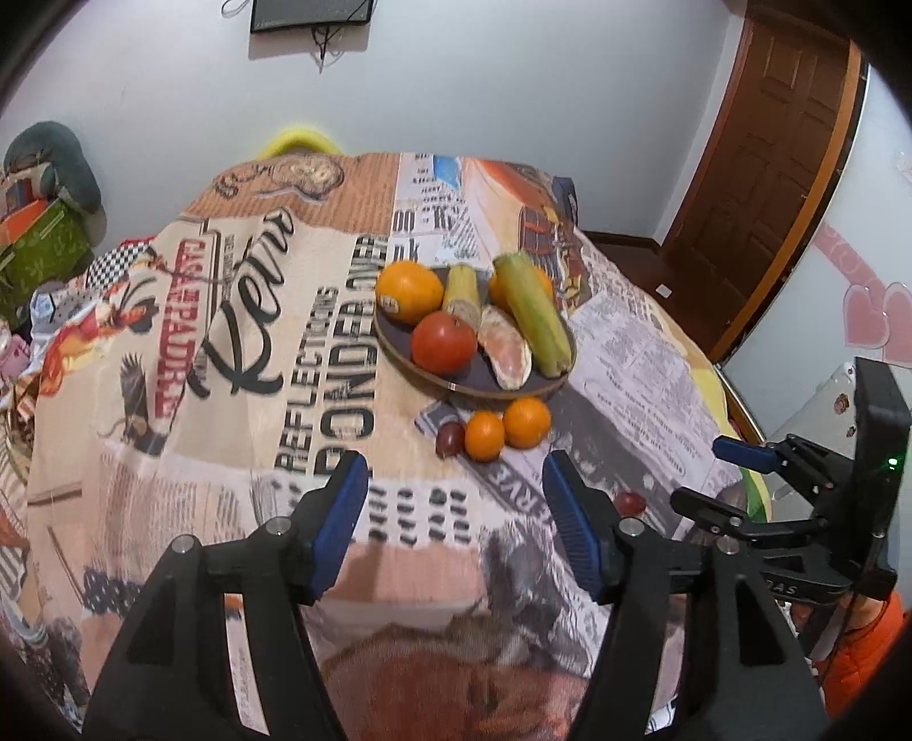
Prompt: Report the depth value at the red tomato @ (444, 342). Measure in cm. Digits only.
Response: 25.1

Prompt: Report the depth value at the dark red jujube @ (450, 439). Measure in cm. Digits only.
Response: 24.6

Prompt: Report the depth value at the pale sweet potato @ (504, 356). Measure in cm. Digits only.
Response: 29.3

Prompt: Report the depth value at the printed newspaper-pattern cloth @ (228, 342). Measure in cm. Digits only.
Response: 26.1

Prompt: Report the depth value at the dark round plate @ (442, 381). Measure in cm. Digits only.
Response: 26.0

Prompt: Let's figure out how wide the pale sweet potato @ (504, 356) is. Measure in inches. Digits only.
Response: 1.5

